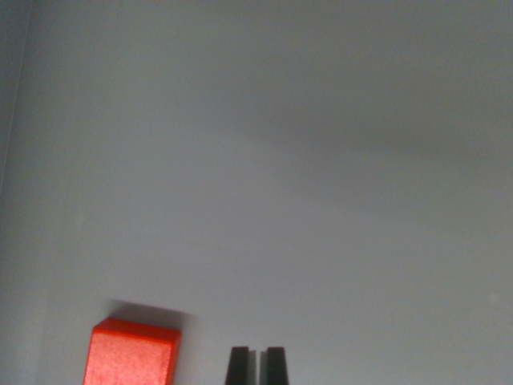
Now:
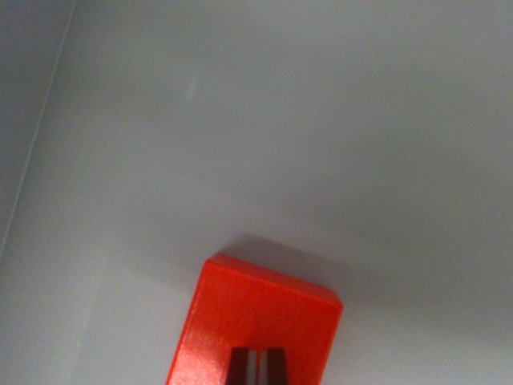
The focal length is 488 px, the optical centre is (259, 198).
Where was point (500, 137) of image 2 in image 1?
[257, 230]
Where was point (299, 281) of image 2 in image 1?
[153, 330]
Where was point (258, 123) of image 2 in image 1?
[119, 239]
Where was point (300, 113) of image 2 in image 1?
[143, 230]
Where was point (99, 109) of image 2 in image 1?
[25, 243]
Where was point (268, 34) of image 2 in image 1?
[117, 188]
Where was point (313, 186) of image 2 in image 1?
[156, 272]
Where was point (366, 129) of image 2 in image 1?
[182, 235]
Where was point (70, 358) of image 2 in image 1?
out of view
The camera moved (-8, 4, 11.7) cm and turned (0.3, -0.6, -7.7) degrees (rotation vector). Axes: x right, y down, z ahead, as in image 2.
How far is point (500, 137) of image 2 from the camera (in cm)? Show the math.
Same point in image 1: (257, 230)
Lens distortion: small
Corrected for the turn = (257, 230) rotated by (-0.3, 0.6, 7.7) degrees = (258, 232)
Shift in x = 258 - 500 = -242 px
Pixels from centre = 258 - 259 = -1 px
Depth = (focal length * move right - pixels from centre * move ahead) / shift = (488 * (-8) - (-1) * 11.7) / (-242) = (-3904 - (-11.7)) / (-242) = -3892.3 / (-242) = 16.1 cm
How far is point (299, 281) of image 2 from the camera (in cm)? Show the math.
Same point in image 1: (153, 330)
Lens distortion: small
Corrected for the turn = (153, 330) rotated by (-0.3, 0.6, 7.7) degrees = (141, 317)
Shift in x = 141 - 299 = -158 px
Pixels from centre = 141 - 259 = -118 px
Depth = (focal length * move right - pixels from centre * move ahead) / shift = (488 * (-8) - (-118) * 11.7) / (-158) = (-3904 - (-1380.6)) / (-158) = -2523.4 / (-158) = 16.0 cm
